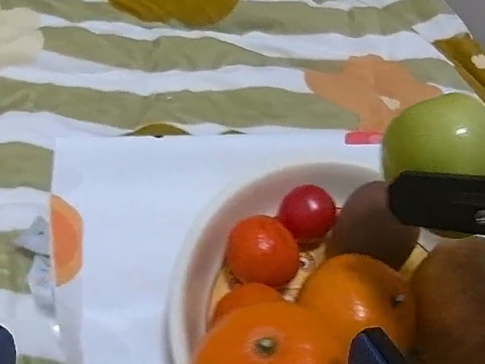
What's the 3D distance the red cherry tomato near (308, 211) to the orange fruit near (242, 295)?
2.7 in
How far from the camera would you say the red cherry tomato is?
8.9 in
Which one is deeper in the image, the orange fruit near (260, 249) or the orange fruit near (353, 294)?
the orange fruit near (260, 249)
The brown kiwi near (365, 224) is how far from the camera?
8.3 in
